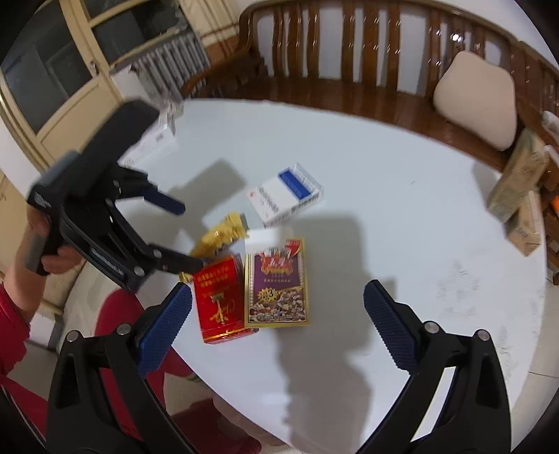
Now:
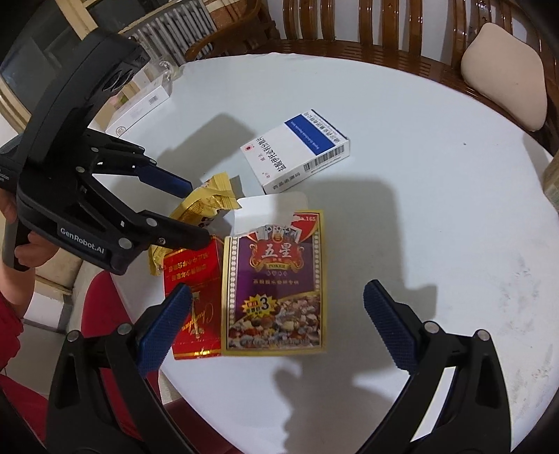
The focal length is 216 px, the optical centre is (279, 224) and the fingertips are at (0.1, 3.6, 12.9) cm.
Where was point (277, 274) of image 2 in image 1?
[277, 276]
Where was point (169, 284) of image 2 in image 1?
[198, 289]
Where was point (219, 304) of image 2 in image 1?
[242, 296]
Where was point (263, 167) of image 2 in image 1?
[263, 209]
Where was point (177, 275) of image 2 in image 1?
[205, 283]
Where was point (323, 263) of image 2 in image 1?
[305, 269]
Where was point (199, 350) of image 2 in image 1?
[224, 332]
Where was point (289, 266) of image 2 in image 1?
[284, 271]
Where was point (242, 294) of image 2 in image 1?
[257, 288]
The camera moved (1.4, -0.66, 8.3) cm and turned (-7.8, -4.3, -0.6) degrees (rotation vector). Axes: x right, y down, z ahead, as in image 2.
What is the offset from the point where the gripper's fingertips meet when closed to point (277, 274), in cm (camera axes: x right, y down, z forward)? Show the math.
In image 1: (277, 276)
Lens distortion: small
Corrected for the turn = (277, 276) rotated by (7.8, 4.3, 0.6) degrees = (293, 246)
Disparity in y = 246 - 274 = -28 px
Pixels from centre = 246 - 224 = 22 px
Depth = (focal length * move down - pixels from centre * move ahead) / disparity = (216 * (-0.66) - 22 * 8.3) / (-28) = (-142.56 - 182.6) / (-28) = -325.16 / (-28) = 11.6 cm
Right of the camera = (x - centre x) * depth / focal length = (277 - 279) * 11.6 / 216 = -0.1 cm
Down from the camera = (y - centre y) * depth / focal length = (274 - 224) * 11.6 / 216 = 2.7 cm
Offset = (right, down, depth) - fingertips = (-0.1, 2.7, 11.6) - (0.1, 3.6, 12.9) = (-0.2, -0.9, -1.3) cm
Between the fingers? maybe
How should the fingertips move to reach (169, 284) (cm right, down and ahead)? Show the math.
In image 1: (198, 289)
Lens distortion: too large to triangulate
Estimated depth: about 14.9 cm
Right of the camera: about -8.7 cm
Down from the camera: about 4.7 cm
Offset = (right, down, depth) - fingertips = (-8.7, 4.7, 14.9) - (0.1, 3.6, 12.9) = (-8.8, 1.1, 2.0) cm
Between the fingers? no
